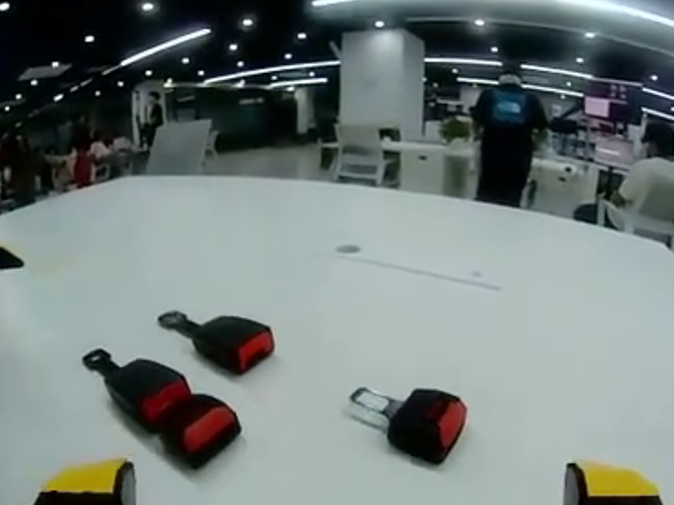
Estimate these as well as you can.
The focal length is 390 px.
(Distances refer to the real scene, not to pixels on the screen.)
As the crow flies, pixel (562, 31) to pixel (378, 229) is 506.6 centimetres.
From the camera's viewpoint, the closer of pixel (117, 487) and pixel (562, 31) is pixel (117, 487).
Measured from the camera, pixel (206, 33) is 505.6 centimetres away.
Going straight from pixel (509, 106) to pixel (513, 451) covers 256.6 centimetres.
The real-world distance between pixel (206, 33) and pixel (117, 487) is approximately 641.2 centimetres.
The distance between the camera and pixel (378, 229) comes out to 81.2 centimetres.
